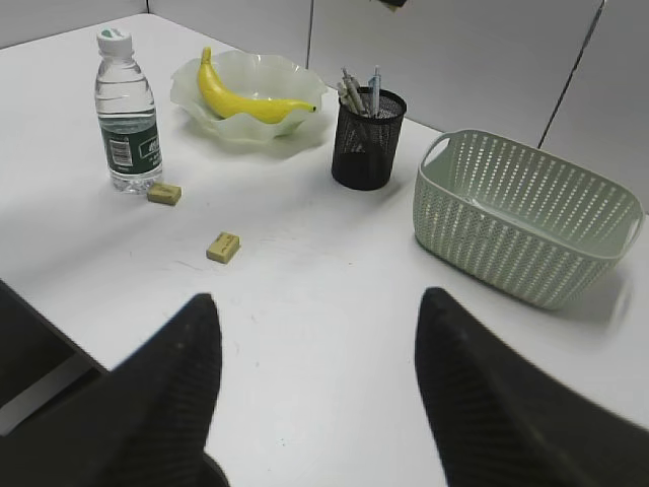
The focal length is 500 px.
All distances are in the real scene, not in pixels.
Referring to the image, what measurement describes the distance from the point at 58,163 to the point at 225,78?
0.890 ft

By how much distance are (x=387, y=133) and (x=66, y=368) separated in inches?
36.91

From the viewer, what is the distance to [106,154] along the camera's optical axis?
0.541m

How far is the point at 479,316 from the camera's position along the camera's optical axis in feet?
1.570

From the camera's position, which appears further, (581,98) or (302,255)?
(581,98)

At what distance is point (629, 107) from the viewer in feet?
1.968

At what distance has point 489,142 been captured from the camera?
1.918ft

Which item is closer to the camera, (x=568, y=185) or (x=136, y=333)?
(x=136, y=333)

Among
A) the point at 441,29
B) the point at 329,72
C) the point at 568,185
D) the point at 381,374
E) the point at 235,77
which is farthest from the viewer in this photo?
the point at 329,72

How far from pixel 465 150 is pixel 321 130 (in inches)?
8.60

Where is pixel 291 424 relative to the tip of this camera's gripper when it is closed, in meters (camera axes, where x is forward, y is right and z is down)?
(0.256, -0.025, 0.125)

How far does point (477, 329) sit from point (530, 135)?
2.155 ft

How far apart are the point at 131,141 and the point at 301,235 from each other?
0.667ft

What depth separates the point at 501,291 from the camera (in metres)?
0.506

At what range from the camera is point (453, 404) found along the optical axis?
3.80 inches

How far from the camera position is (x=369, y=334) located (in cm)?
44.9

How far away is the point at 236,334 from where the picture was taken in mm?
435

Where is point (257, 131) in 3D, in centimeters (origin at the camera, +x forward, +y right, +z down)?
(64.6, -9.0, -12.1)

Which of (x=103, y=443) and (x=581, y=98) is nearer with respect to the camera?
(x=103, y=443)

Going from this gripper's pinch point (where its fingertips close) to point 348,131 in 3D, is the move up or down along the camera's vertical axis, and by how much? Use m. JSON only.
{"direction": "up", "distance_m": 0.135}

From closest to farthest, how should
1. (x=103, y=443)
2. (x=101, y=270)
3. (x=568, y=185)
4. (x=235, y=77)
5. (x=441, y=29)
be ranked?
1. (x=103, y=443)
2. (x=101, y=270)
3. (x=568, y=185)
4. (x=441, y=29)
5. (x=235, y=77)

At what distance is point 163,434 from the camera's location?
0.079 meters

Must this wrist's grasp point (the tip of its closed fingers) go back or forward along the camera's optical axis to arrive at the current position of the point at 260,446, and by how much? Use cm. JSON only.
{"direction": "forward", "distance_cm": 24.1}

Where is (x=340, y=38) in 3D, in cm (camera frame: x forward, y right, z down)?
(79.1, 2.2, -29.5)

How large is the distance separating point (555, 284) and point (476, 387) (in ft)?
1.373

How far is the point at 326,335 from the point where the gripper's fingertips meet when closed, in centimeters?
33.0

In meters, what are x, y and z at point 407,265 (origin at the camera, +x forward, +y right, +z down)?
(0.522, 0.085, 0.043)
